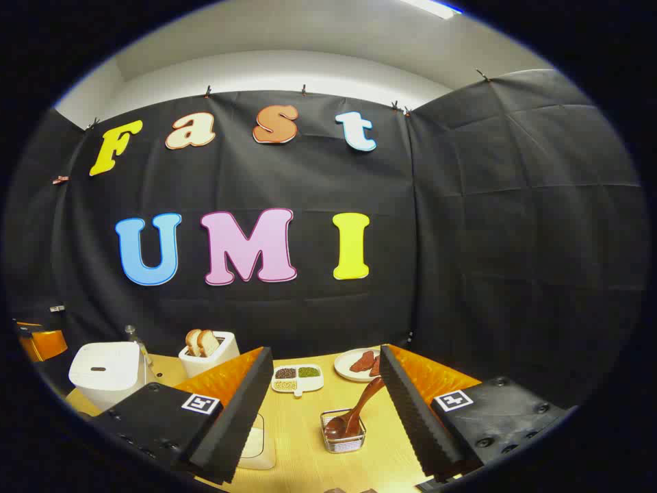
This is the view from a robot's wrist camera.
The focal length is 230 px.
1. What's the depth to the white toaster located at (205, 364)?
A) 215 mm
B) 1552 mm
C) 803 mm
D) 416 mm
D
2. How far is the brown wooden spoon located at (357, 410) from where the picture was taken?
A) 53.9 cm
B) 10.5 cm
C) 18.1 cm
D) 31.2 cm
D
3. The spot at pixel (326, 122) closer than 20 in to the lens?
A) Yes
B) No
B
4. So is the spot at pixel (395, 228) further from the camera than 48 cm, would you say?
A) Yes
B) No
A
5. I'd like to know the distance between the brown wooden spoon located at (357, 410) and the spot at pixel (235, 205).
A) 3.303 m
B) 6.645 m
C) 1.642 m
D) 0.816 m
D
